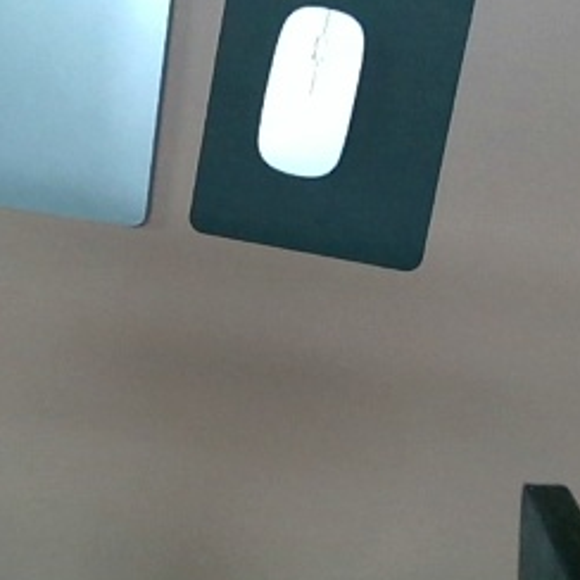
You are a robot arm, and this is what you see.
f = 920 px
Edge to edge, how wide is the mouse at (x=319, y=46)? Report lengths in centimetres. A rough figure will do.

Around 6 cm

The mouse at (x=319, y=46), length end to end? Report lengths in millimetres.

Around 113 mm

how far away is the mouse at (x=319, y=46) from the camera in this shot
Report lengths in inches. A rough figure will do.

Around 24 in

